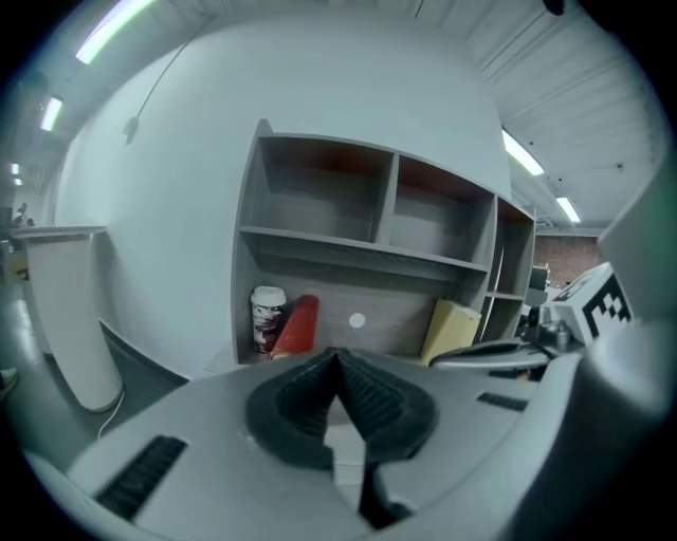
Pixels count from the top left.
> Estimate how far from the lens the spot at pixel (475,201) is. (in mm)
370 mm
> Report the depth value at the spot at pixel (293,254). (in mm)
415 mm
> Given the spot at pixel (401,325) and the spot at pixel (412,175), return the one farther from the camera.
The spot at pixel (401,325)
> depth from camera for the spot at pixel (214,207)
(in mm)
397 mm
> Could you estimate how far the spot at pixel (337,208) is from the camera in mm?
417 mm
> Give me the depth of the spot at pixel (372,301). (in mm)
471 mm
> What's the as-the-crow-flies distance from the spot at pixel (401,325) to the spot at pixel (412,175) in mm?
446 mm
